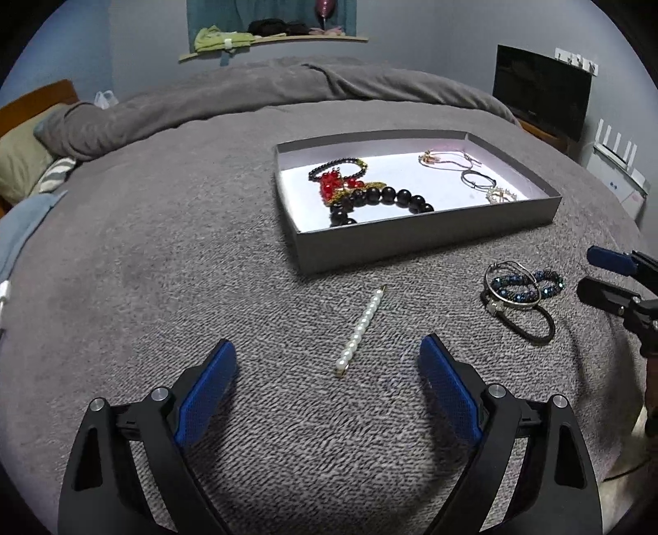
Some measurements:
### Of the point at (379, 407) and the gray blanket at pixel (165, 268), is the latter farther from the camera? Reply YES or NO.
YES

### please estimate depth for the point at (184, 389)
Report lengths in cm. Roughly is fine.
7 centimetres

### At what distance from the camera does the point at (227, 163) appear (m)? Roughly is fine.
0.32 metres

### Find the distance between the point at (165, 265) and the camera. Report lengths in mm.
183 millimetres

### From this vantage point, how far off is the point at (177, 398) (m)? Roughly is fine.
0.07 metres

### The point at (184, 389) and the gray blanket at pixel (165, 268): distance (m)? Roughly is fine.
0.15 metres

